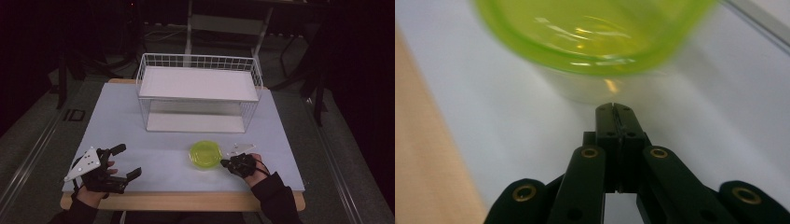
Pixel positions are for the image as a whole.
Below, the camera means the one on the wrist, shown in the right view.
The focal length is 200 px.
Q: What's the camera depth reading for the surface at <633, 12>?
A: 16.7 cm
Q: Depth estimate for the lime-green lid located at <591, 28>, please.
A: 15.8 cm
Q: Measured from the camera, is the surface at <745, 177> farther than the surface at <589, 17>? Yes or no?
A: No
Q: Estimate how far from the lens the surface at <789, 138> is.
A: 12.9 cm
Q: Please determine whether the surface at <503, 31> is closer to the camera than the surface at <693, 168>. Yes or no?
A: No
Q: Where along the depth axis is the surface at <687, 104>, counting from the camera?
A: 13.6 cm
Q: how far apart the surface at <693, 168> and the lime-green lid located at <591, 28>
A: 12.2 cm
